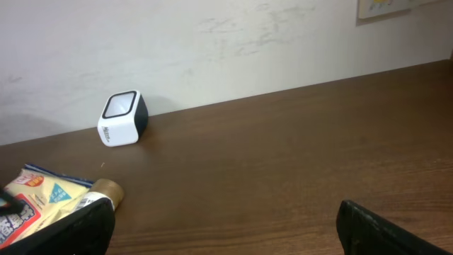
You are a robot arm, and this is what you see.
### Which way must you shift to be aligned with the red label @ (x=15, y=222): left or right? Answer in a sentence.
The red label @ (x=15, y=222) lies to the gripper's left.

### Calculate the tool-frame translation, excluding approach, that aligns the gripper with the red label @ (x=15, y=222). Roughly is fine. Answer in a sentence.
To center the red label @ (x=15, y=222) on the tool axis, the gripper moves 10 in to the left and 6 in down.

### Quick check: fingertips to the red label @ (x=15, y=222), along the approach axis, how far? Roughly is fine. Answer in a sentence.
The forward distance from the fingertips along the gripper's pointing direction to the red label @ (x=15, y=222) is 5 in.

